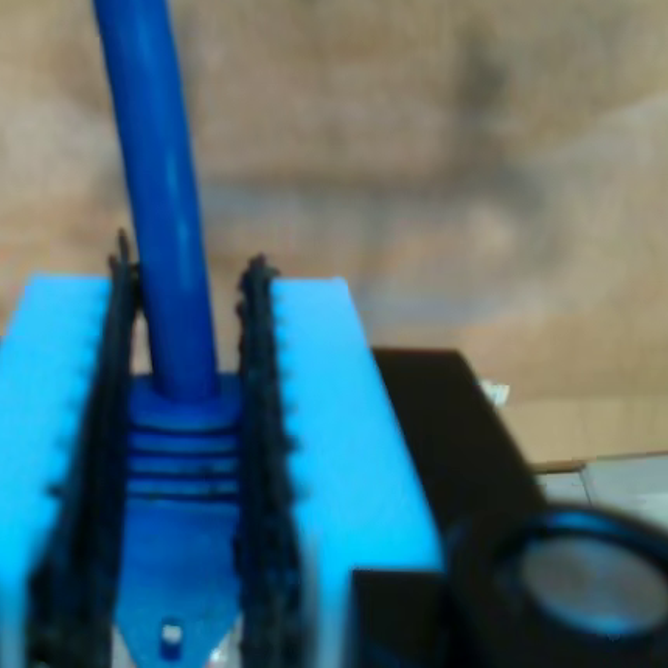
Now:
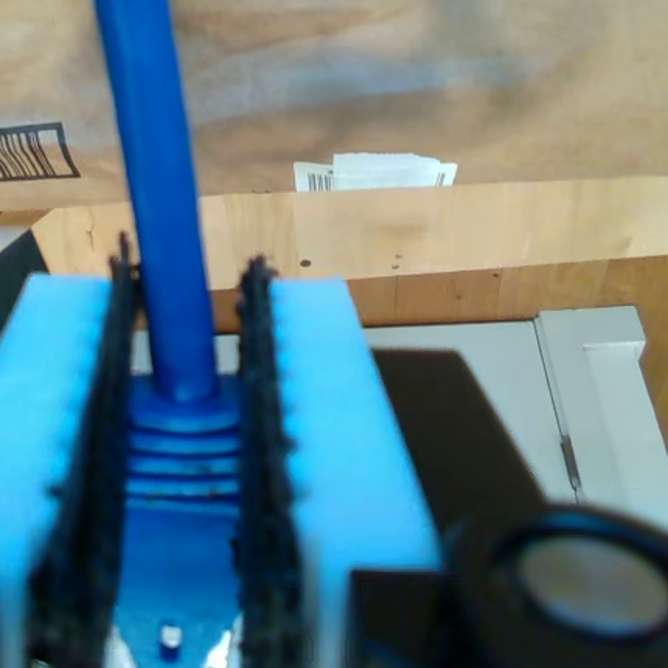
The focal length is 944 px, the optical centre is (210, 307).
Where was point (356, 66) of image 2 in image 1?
[398, 303]
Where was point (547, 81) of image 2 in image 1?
[595, 313]
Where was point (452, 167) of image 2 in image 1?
[502, 391]
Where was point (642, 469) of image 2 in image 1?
out of view
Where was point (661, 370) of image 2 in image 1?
out of view
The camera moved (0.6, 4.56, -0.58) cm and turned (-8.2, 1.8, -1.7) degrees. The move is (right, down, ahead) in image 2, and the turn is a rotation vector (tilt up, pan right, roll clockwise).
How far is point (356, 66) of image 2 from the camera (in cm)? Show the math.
Match in image 1: (398, 303)
Lens distortion: small
Without the rotation = (398, 303) rotated by (8.2, -1.8, 1.7) degrees = (371, 173)
Shift in y = 173 - 66 = 107 px
Pixels from centre = 173 - 307 = -134 px
Depth = (focal length · move down - pixels from centre · move ahead) / shift = (944 · 4.56 - (-134) · (-0.58)) / 107 = (4304.64 - 77.72) / 107 = 4226.92 / 107 = 39.5 cm
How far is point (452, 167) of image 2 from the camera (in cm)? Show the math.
Match in image 1: (502, 391)
Lens distortion: small
Without the rotation = (502, 391) rotated by (8.2, -1.8, 1.7) degrees = (468, 264)
Shift in y = 264 - 167 = 97 px
Pixels from centre = 264 - 307 = -43 px
Depth = (focal length · move down - pixels from centre · move ahead) / shift = (944 · 4.56 - (-43) · (-0.58)) / 97 = (4304.64 - 24.94) / 97 = 4279.7 / 97 = 44.1 cm
